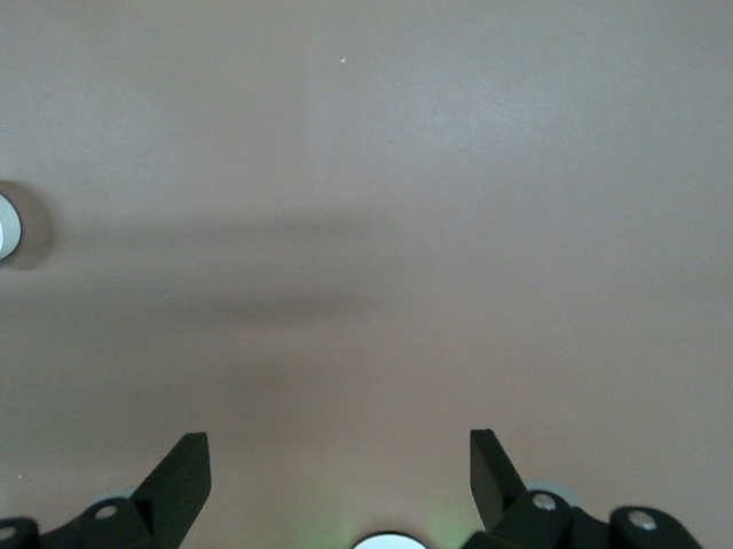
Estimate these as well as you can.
Q: depth of the surface at (49, 439)
Answer in meters.
A: about 0.686 m
Q: Can you tell how far the surface at (706, 84) is from the camera (meters)?
A: about 0.513 m
Q: Could you tell me how far apart the surface at (706, 84) and the surface at (669, 243) really are (meters)?
A: about 0.189 m
Q: Tell me if the surface at (458, 371) is nearer to the camera than 0.3 m. Yes or no?
A: no
Q: I want to know how far the surface at (467, 300) is from the camera. Answer in meters.
A: about 0.594 m
Q: Where along the depth axis is the surface at (420, 372), counting from the camera (meters)?
A: about 0.625 m
